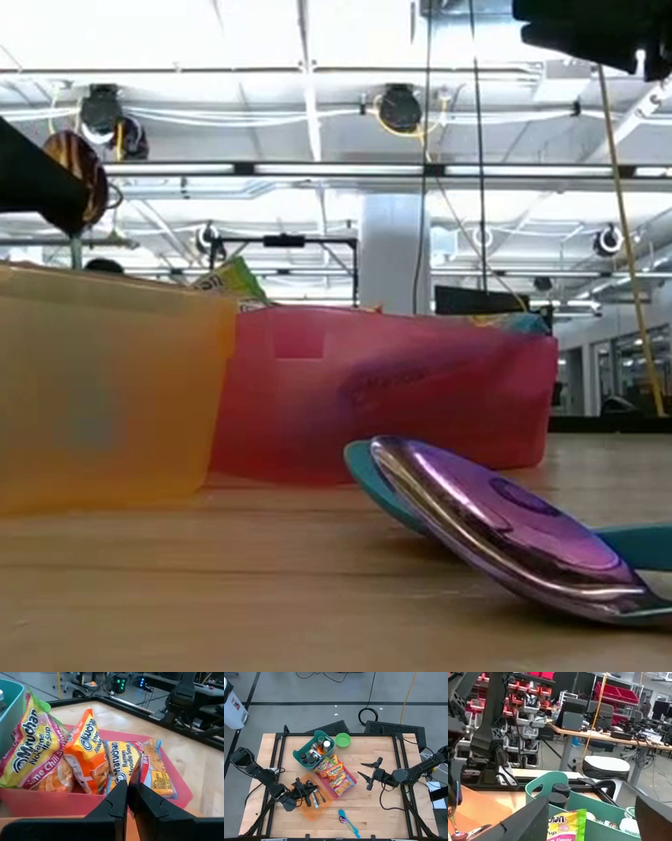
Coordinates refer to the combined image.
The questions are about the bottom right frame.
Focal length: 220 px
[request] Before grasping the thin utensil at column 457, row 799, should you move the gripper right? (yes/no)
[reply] no
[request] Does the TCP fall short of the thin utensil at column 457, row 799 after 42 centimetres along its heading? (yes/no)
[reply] no
